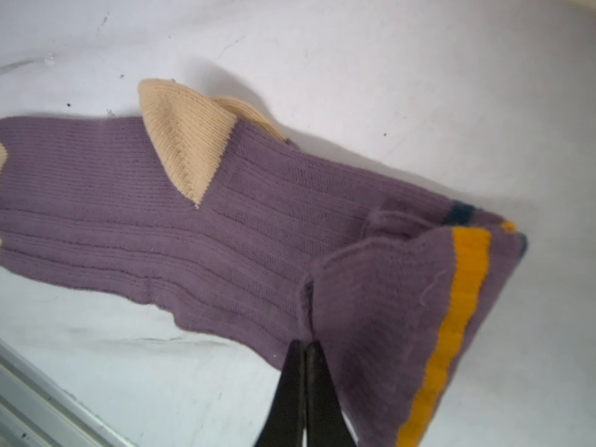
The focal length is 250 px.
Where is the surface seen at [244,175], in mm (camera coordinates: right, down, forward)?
(-23, -19, 105)

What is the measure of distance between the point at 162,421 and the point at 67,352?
0.072 meters

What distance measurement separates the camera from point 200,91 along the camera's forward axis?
0.362 ft

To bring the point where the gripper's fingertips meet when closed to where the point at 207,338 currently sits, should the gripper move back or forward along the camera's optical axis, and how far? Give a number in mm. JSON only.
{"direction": "forward", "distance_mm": 35}

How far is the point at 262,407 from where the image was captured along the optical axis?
13.1 cm

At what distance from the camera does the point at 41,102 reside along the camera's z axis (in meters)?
0.133

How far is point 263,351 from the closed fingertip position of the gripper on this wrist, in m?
0.030

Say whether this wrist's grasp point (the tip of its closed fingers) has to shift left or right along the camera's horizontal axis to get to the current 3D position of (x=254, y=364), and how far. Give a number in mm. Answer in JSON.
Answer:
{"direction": "left", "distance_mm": 23}

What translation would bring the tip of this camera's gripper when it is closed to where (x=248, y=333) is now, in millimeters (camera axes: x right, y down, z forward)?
(-24, 1, 23)

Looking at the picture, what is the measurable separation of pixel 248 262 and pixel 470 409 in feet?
0.363

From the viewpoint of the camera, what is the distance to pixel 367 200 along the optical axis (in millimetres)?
97

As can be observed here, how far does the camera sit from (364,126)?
97 mm

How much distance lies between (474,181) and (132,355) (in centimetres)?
18.9

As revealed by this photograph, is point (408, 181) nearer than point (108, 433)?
Yes

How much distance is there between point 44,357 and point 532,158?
0.275m

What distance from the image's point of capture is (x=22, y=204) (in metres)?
0.138

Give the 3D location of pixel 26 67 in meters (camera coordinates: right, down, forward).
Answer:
(-0.143, -0.077, 0.131)

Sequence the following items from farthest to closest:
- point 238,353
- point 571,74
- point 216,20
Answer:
point 238,353
point 216,20
point 571,74

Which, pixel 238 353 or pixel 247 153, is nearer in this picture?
pixel 247 153

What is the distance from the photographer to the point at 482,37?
0.084 metres

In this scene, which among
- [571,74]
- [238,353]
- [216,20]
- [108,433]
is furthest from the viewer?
[108,433]

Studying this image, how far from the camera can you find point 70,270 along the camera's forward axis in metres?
0.137

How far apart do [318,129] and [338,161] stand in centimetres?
1.5

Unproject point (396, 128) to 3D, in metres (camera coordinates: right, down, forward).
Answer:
(0.038, -0.035, 0.094)

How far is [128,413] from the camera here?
0.155m

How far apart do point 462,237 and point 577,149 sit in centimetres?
5.2

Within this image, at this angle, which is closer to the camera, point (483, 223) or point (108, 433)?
point (483, 223)
